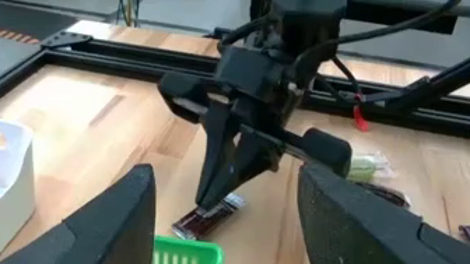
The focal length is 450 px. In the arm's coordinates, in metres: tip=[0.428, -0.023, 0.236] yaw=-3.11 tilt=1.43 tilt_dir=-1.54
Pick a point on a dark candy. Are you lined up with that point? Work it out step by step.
Dark candy: at (206, 220)
Going straight down, the gripper lands: below the image
Error right in the image ≈ 0.018 m
Error up in the image ≈ 0.235 m
Image right, in the arm's axes = (cos(yaw), sin(yaw)) = (cos(-3.11), sin(-3.11)) = (-1.000, -0.032)
Image up, in the arm's axes = (-sin(yaw), cos(yaw)) = (0.032, -1.000)
Move = error right × image right + error up × image up = 0.018 × (-1.000, -0.032) + 0.235 × (0.032, -1.000) = (-0.010, -0.236) m
New position = tip + move = (0.428, -0.023) + (-0.010, -0.236) = (0.418, -0.259) m
Length of the move = √((-0.010)² + (-0.236)²) = 0.236 m
Lined up (within 0.02 m)? 0.236 ≥ 0.02, so no
